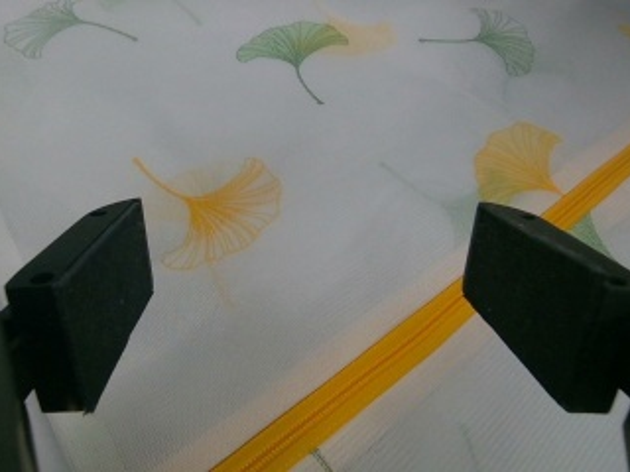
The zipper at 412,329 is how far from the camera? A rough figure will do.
14 centimetres.

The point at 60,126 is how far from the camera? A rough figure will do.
17 centimetres.

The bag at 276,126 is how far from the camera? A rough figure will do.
18 centimetres.

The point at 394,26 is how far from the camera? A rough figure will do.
23 centimetres.

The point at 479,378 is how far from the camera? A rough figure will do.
14 centimetres.

